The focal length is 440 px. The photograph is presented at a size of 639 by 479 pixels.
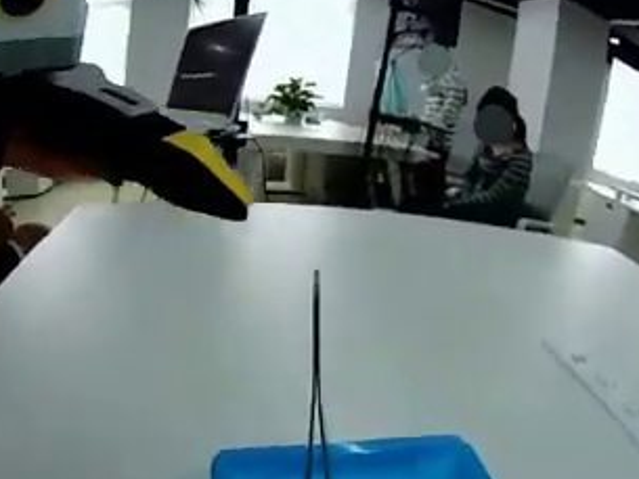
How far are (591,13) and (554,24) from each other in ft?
1.750

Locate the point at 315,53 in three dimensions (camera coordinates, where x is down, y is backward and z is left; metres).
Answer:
(-1.898, -4.191, 0.043)

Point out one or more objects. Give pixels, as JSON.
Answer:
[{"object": "tweezers", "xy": [315, 400]}]

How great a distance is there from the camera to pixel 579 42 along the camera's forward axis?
3522 mm

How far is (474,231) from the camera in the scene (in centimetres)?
80.6

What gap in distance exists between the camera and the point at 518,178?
6.538 ft

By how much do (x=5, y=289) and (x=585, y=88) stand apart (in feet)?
15.470

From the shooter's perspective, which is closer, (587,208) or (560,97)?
(587,208)

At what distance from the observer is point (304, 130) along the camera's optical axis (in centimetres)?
259.8

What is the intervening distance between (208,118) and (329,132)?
6.153 ft

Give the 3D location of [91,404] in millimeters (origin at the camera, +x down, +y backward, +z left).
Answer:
(101, -248, 152)

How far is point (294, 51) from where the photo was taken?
4.151 metres

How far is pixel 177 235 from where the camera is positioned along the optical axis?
57.9 cm

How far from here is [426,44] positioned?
5.857 ft

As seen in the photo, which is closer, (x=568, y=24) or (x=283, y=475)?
(x=283, y=475)

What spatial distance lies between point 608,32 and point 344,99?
2905mm

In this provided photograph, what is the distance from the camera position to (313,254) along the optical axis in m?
0.560

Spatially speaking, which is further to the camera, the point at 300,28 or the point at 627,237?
the point at 300,28
